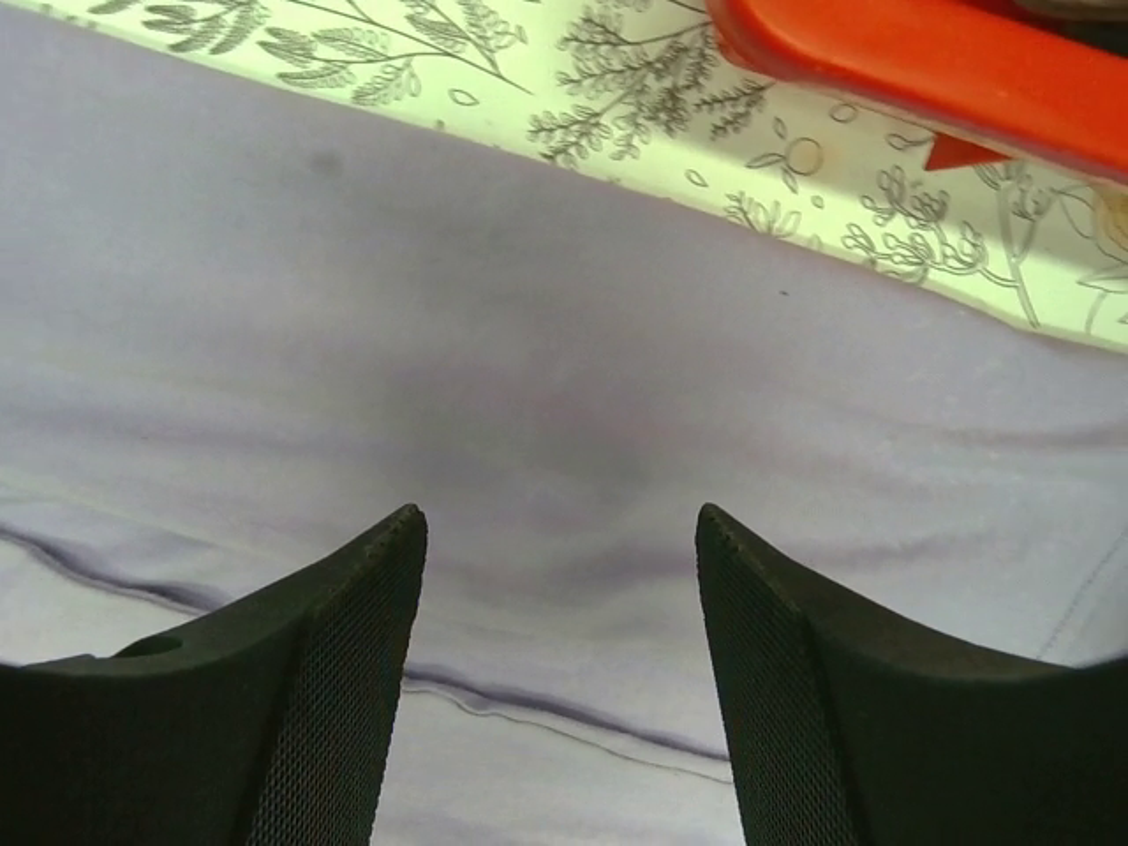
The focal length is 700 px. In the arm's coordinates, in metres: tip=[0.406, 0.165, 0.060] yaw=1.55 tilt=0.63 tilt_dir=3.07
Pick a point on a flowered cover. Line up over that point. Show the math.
Flowered cover: pixel (608, 89)
Spot straight below the gripper: (555, 458)
Gap right in the image ≈ 0.014 m
Gap up in the image ≈ 0.094 m
Image right, in the arm's axes = (cos(yaw), sin(yaw)) = (cos(1.55), sin(1.55)) = (0.021, 1.000)
Image up, in the arm's axes = (-sin(yaw), cos(yaw)) = (-1.000, 0.021)
Move = gap right × image right + gap up × image up = 0.014 × (0.021, 1.000) + 0.094 × (-1.000, 0.021) = (-0.094, 0.016) m
Goal = tip + move = (0.406, 0.165) + (-0.094, 0.016) = (0.312, 0.181) m
Distance to move = √((-0.094)² + 0.016²) = 0.095 m
Lined up to begin with (within 0.02 m)? 0.095 ≥ 0.02, so no
